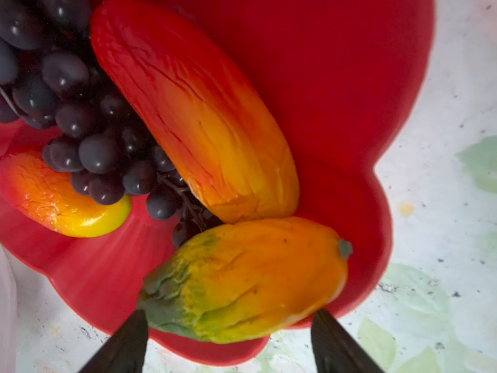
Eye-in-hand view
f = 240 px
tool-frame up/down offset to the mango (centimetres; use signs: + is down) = -1.9
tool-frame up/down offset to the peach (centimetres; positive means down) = -1.6
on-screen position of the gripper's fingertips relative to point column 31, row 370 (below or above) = above
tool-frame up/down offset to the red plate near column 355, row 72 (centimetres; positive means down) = -8.4
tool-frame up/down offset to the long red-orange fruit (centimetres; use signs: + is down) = -7.1
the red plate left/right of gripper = right
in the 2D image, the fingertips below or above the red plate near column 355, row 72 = below
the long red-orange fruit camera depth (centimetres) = 9.5
